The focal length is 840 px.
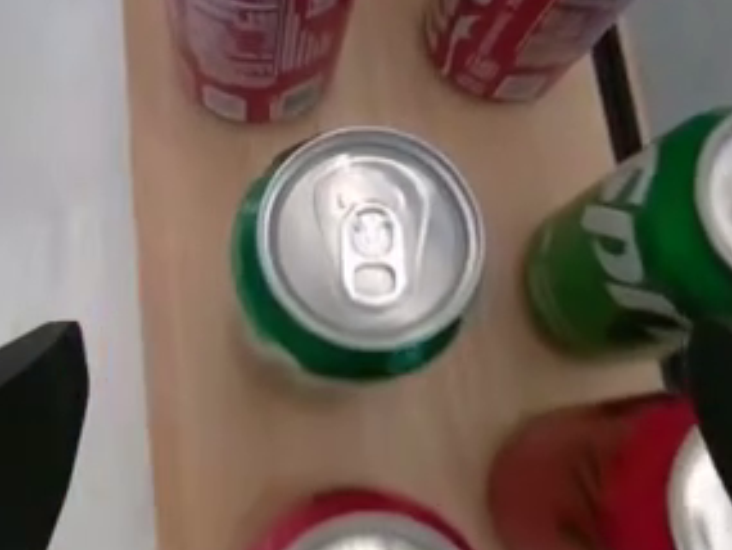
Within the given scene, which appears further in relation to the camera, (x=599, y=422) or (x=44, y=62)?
(x=44, y=62)

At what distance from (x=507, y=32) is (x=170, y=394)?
175 millimetres

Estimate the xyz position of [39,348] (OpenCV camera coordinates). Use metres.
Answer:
(-0.037, 0.008, 0.092)

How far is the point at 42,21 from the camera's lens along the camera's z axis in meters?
0.475

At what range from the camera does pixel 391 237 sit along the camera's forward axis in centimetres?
19.6

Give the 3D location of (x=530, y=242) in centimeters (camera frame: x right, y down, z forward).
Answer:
(6.4, -1.3, 33.3)

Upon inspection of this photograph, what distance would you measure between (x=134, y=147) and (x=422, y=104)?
11.8 cm

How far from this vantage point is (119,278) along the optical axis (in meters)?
0.451

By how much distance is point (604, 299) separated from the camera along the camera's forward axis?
26.2cm

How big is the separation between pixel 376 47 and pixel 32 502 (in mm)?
284

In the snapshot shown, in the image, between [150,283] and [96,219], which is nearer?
[150,283]

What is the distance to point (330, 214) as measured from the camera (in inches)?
7.70

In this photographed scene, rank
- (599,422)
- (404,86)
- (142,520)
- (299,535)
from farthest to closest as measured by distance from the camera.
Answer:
(142,520) > (404,86) > (599,422) > (299,535)

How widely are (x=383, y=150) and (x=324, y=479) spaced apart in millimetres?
144

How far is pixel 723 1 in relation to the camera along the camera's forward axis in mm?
1529

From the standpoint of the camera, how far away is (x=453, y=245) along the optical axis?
0.650 feet

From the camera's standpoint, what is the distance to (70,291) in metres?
0.445

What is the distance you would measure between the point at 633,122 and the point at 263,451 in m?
0.210

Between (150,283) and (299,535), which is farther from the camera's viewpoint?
(150,283)

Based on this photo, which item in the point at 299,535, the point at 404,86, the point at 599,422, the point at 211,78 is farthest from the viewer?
the point at 404,86

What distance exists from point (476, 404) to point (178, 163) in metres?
0.146

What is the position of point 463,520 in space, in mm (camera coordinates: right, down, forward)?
(34, 87, 304)

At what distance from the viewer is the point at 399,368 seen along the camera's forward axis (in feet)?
0.661
